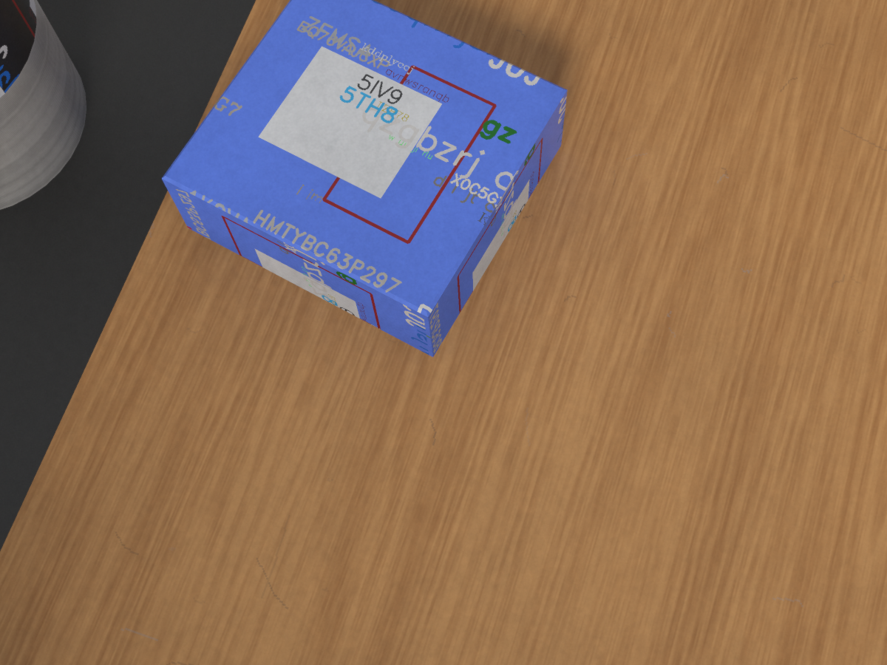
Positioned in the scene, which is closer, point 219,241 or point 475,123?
point 475,123

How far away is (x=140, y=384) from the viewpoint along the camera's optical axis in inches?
12.02

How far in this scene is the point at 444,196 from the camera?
0.288m

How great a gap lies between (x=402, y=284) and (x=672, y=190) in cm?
8.4

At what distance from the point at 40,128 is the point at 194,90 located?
1.79 inches

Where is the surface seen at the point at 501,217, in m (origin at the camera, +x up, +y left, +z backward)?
(0.028, -0.014, -0.299)

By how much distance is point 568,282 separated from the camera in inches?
12.25

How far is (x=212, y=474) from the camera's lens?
0.296 meters

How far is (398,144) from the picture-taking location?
0.294 metres

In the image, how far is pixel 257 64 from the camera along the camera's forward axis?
30.3 centimetres

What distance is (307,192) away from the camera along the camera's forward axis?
11.42 inches

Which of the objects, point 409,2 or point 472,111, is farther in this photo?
point 409,2

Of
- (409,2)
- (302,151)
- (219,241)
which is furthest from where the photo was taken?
(409,2)

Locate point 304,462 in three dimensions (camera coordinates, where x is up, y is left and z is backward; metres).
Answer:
(-0.032, 0.034, -0.297)

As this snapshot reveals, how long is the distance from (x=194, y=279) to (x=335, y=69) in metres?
0.066

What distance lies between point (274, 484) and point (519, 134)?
0.104 meters

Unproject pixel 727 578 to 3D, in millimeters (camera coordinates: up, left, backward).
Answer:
(-58, -67, -283)

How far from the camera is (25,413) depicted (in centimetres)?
30.5

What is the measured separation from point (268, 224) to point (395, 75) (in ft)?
0.165

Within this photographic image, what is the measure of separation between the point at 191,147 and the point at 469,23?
0.302 feet

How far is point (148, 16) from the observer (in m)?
0.346

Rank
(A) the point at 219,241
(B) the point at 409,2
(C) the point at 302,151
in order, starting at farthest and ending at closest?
(B) the point at 409,2 > (A) the point at 219,241 > (C) the point at 302,151

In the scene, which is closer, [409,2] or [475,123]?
[475,123]
